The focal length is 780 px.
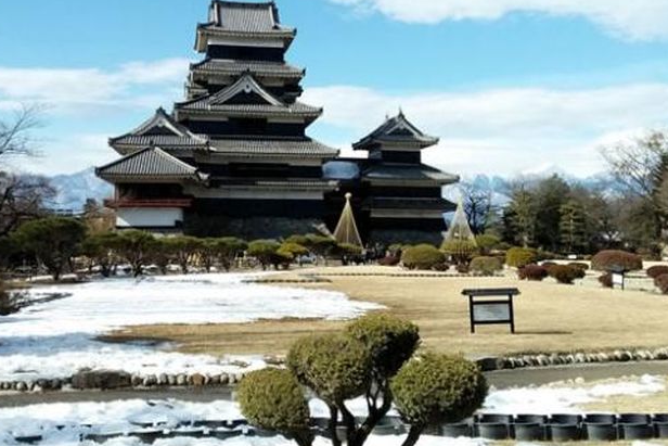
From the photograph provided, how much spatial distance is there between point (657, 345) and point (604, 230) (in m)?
60.0

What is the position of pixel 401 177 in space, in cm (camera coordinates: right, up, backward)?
(472, 318, -5481)

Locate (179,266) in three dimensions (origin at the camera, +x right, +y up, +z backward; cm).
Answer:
(-765, -215, -3861)

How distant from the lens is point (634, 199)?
7092 cm

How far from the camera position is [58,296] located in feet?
76.5

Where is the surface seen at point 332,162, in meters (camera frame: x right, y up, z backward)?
(-0.12, 4.44, -57.27)

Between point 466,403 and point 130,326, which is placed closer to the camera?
point 466,403

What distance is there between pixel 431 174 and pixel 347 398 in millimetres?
51138

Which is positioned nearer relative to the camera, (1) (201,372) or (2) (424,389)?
(2) (424,389)

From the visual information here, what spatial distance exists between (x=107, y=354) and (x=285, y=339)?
3411 mm

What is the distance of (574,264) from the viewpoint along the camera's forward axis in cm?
3387

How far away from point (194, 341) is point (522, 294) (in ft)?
48.2

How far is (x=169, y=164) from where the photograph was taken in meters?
45.8

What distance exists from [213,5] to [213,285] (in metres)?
36.5

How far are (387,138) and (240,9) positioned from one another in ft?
51.0

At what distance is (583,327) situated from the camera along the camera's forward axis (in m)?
17.4

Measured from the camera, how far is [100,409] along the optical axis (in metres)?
9.00

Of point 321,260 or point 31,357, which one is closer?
point 31,357

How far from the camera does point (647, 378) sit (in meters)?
11.5

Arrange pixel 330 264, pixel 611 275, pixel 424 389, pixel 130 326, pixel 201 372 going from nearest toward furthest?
1. pixel 424 389
2. pixel 201 372
3. pixel 130 326
4. pixel 611 275
5. pixel 330 264

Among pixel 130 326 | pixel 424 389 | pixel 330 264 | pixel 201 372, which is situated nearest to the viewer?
pixel 424 389

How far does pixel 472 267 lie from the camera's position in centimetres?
3933

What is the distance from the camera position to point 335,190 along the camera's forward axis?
54067 mm
